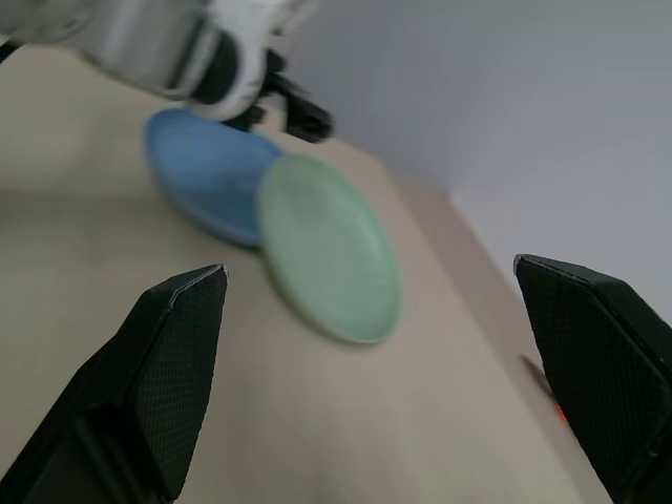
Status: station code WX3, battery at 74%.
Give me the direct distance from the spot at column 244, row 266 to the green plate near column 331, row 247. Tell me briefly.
Estimated: 12.2 centimetres.
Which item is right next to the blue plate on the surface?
The pale green plate
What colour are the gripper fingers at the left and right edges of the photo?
The gripper fingers are black.
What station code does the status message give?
The station code is WX3.
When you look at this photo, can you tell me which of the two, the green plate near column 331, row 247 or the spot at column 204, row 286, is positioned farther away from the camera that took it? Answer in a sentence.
That's the green plate near column 331, row 247.
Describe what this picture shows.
A blurry, tilted view between two gripper fingers shows a blue plate and a pale green plate on a light surface, with part of a robot arm above them.
